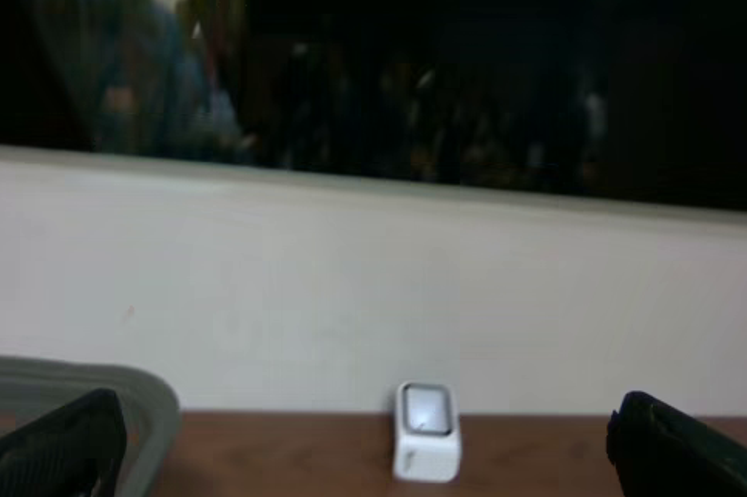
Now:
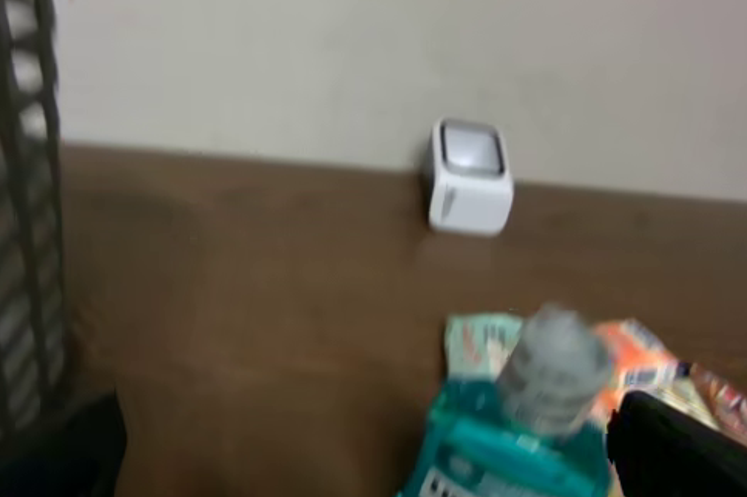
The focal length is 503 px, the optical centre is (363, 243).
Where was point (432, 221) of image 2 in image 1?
[396, 472]
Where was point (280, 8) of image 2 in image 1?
[278, 309]
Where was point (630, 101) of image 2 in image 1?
[557, 349]
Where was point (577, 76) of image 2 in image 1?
[511, 335]
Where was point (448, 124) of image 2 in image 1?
[409, 387]
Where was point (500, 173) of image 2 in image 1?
[450, 433]
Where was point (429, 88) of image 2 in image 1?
[394, 353]
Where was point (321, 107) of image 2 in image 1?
[311, 370]
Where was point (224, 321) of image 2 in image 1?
out of view
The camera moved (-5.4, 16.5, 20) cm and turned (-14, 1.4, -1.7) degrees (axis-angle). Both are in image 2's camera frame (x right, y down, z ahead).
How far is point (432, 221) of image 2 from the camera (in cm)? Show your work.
Same point in image 1: (396, 472)
Lens distortion: small
Corrected for the turn = (396, 472) rotated by (14, -1.4, 1.7) degrees = (377, 336)
Parallax in y = 336 - 221 = 115 px
Pixels from centre = 336 - 243 = 93 px
Depth = (focal length * move down - pixels from centre * move ahead) / parallax = (503 * 16.5 - 93 * 20) / 115 = (8299.5 - 1860) / 115 = 6439.5 / 115 = 56.0 cm
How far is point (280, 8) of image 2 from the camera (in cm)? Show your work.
Same point in image 1: (278, 309)
Lens distortion: small
Corrected for the turn = (278, 309) rotated by (14, -1.4, 1.7) degrees = (265, 183)
Parallax in y = 183 - 8 = 175 px
Pixels from centre = 183 - 243 = -60 px
Depth = (focal length * move down - pixels from centre * move ahead) / parallax = (503 * 16.5 - (-60) * 20) / 175 = (8299.5 - (-1200)) / 175 = 9499.5 / 175 = 54.3 cm
